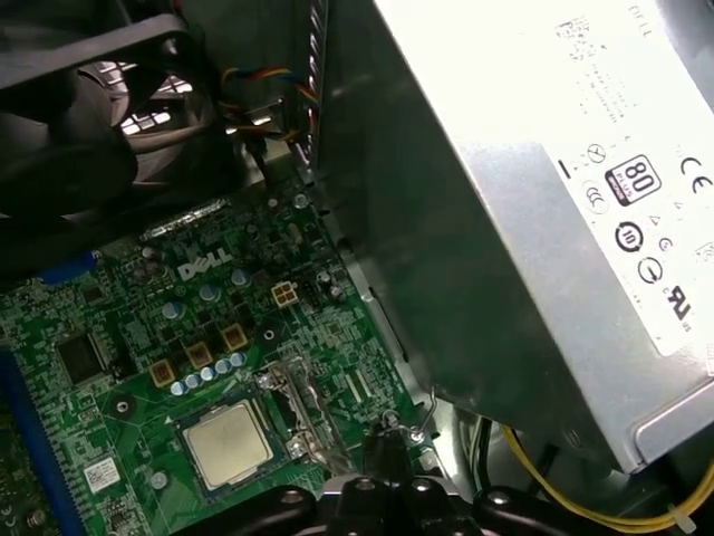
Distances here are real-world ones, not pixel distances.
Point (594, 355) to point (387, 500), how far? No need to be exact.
2 inches

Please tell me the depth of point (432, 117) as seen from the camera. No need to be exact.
4 inches

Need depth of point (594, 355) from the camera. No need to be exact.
4 inches

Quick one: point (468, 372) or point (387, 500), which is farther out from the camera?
point (468, 372)

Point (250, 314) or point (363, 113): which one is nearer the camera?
point (363, 113)

